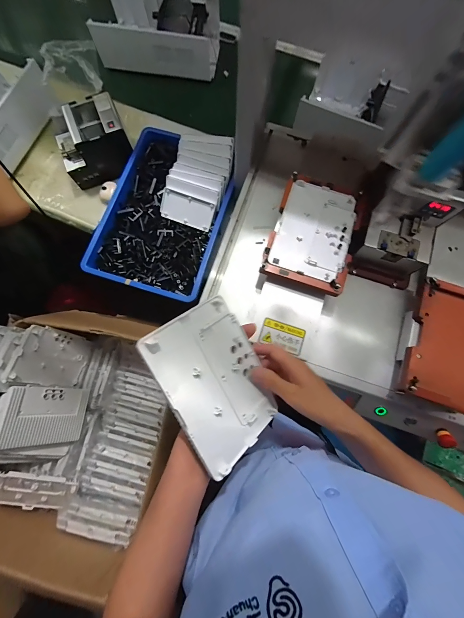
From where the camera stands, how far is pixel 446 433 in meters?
0.50

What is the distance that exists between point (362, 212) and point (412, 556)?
50.6 centimetres

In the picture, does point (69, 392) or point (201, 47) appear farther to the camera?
point (201, 47)

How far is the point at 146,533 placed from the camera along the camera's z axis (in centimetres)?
31.4

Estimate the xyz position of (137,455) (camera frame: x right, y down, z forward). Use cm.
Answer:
(-24.9, 38.8, 71.5)

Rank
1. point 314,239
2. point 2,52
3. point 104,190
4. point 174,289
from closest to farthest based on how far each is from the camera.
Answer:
point 314,239 < point 174,289 < point 104,190 < point 2,52

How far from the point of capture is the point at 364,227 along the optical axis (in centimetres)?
52.0

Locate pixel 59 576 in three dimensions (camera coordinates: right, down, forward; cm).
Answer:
(-34.1, 53.1, 53.5)

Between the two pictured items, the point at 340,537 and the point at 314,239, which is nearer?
the point at 340,537

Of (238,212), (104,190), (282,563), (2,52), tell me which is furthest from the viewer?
(2,52)

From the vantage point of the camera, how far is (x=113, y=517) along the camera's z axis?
65.1cm

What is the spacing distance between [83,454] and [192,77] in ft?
3.76

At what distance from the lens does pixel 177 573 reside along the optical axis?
1.011 feet

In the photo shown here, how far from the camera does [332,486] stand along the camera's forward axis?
0.25 meters

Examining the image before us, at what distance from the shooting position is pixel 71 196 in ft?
2.52

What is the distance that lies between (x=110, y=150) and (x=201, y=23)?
1.706 ft

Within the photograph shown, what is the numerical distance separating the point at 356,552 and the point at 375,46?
990 millimetres

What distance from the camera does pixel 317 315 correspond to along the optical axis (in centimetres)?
52.7

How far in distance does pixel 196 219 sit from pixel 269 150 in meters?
0.24

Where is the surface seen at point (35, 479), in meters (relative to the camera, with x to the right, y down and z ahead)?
(-0.464, 0.404, 0.638)

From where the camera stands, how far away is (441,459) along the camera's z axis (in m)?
0.77

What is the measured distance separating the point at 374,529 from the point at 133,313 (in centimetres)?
119.3
